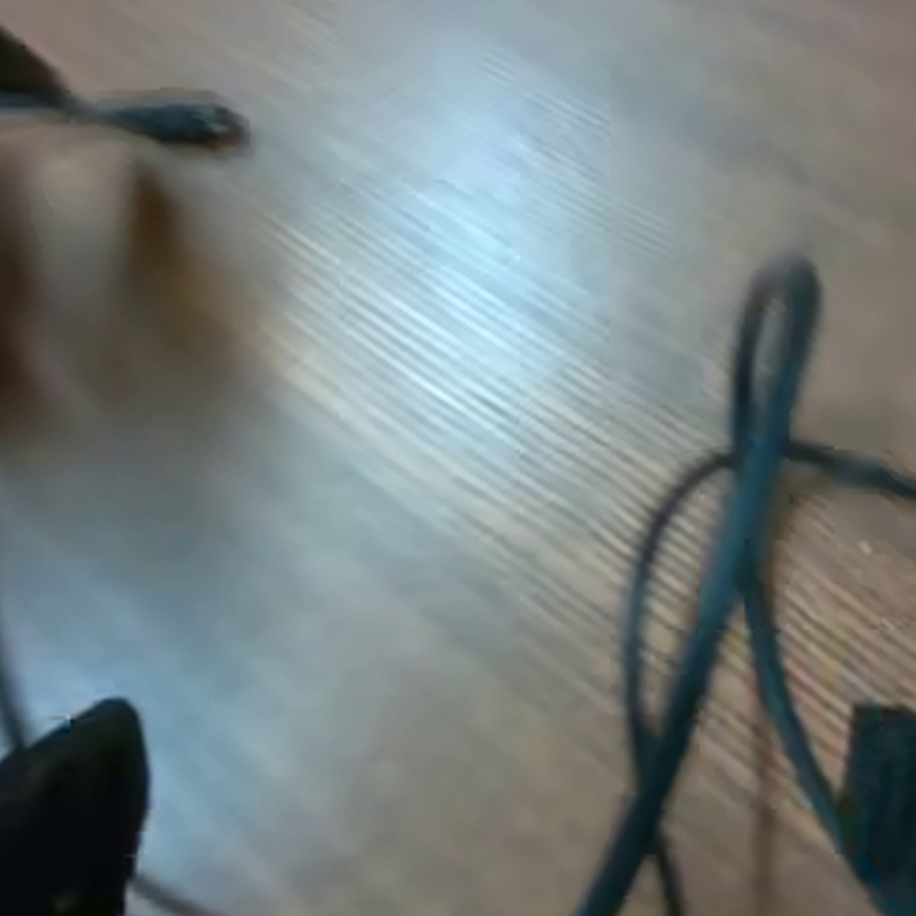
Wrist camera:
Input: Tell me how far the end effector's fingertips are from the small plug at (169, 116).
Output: 21.0 centimeters
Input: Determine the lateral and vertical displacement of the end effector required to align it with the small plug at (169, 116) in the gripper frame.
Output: 9.3 centimeters to the left and 4.2 centimeters up
